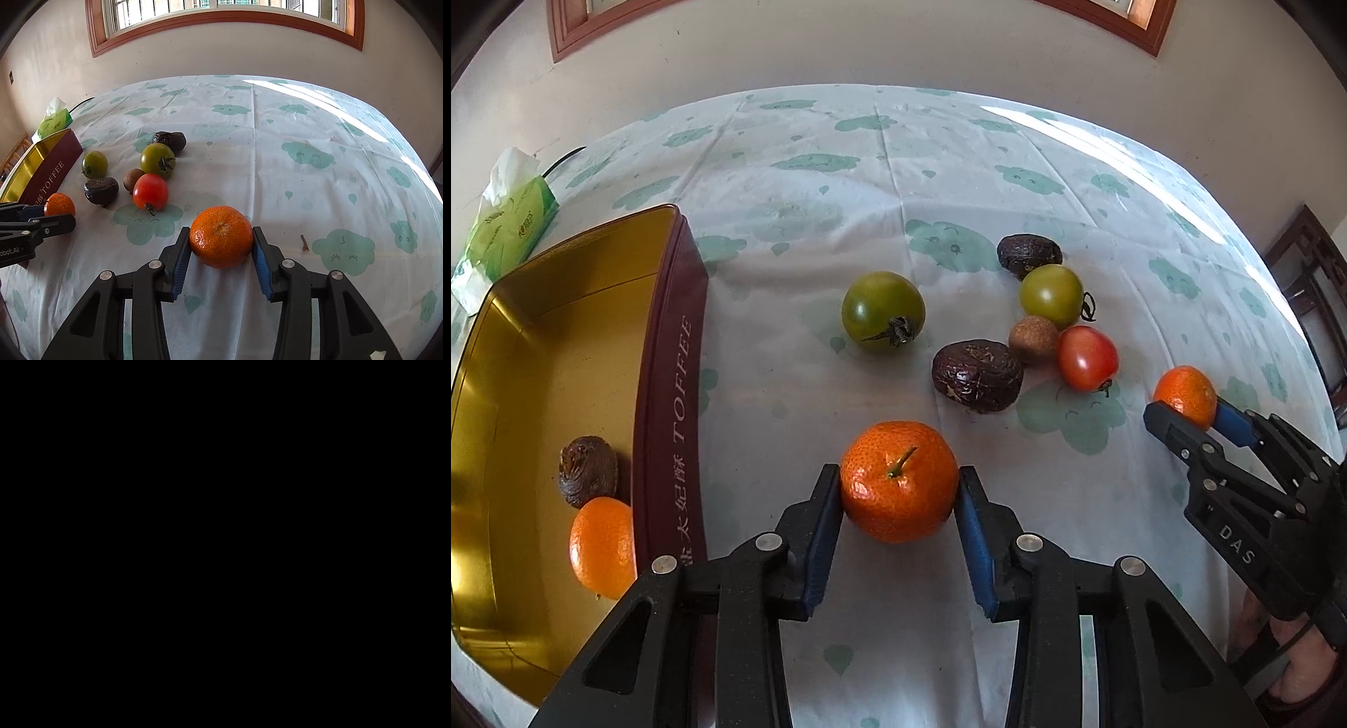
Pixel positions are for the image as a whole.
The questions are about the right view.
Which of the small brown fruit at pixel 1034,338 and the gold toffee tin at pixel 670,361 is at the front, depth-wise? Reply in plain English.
The gold toffee tin is nearer.

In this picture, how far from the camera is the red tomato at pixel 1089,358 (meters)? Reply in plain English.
0.150 m.

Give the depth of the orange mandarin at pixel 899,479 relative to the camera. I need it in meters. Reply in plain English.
The depth is 0.100 m.

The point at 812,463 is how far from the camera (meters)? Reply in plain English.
I'd say 0.138 m.

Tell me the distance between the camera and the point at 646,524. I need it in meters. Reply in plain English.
That's 0.076 m.

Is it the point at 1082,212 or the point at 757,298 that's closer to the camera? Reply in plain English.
Looks like the point at 757,298.

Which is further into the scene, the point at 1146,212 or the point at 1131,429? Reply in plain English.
The point at 1146,212.

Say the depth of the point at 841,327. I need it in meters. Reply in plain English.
0.172 m or so.

